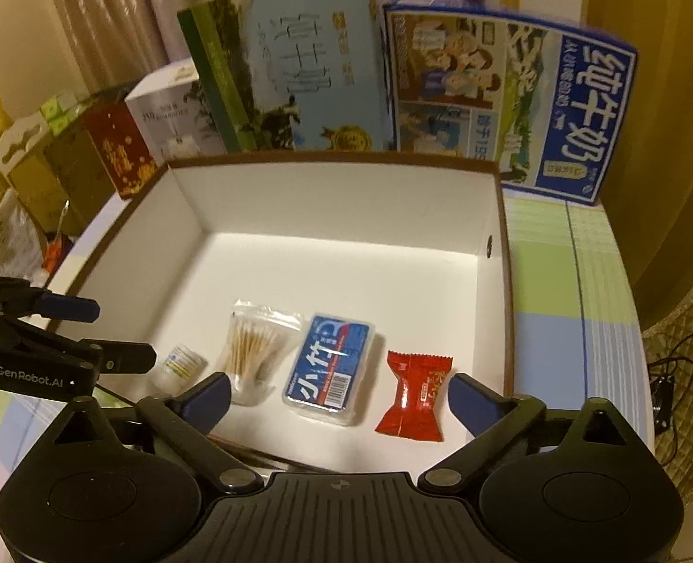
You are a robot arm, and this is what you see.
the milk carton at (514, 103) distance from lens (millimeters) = 321
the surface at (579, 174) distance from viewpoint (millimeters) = 353
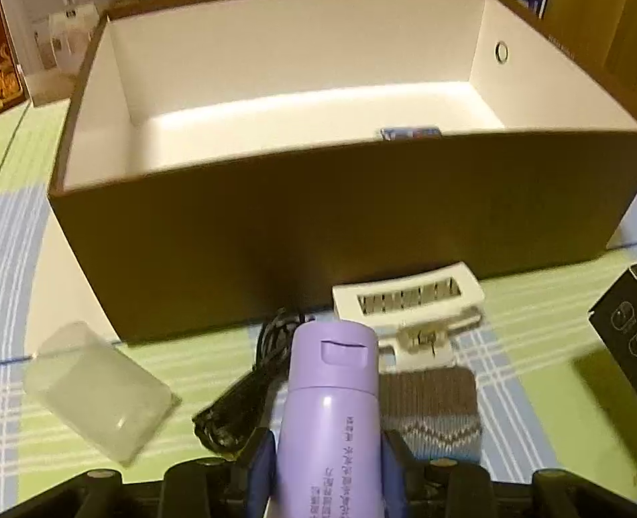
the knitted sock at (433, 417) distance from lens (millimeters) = 216
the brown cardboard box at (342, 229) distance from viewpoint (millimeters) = 249
